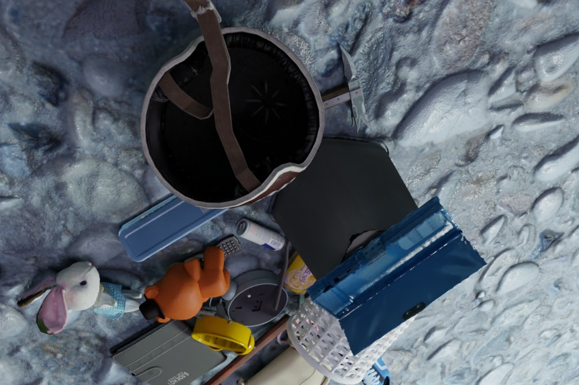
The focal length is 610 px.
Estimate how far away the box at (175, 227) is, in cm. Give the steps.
Opposite edges: (137, 262), (224, 209)
Actual span across the line of sight ~ 16.9 cm
Span in pixels = sqrt((224 - 137)**2 + (262 - 209)**2) = 102 px
Distance = focal length * actual span / span in pixels = 610 * 16.9 / 102 = 101.1 cm
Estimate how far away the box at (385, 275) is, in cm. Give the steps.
Opposite edges: (337, 319), (461, 229)
Actual span across the line of sight ~ 21.7 cm
Span in pixels = sqrt((461 - 337)**2 + (319 - 229)**2) = 153 px
Distance = focal length * actual span / span in pixels = 610 * 21.7 / 153 = 86.5 cm
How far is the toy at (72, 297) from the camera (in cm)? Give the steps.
Opposite edges: (36, 320), (142, 295)
Actual span across the line of sight ~ 18.4 cm
Span in pixels = sqrt((142 - 36)**2 + (320 - 295)**2) = 109 px
Distance = focal length * actual span / span in pixels = 610 * 18.4 / 109 = 103.0 cm
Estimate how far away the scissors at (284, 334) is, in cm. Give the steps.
Opposite edges: (304, 294), (281, 345)
Actual span across the line of sight ~ 11.9 cm
Span in pixels = sqrt((304 - 281)**2 + (345 - 294)**2) = 56 px
Distance = focal length * actual span / span in pixels = 610 * 11.9 / 56 = 129.6 cm
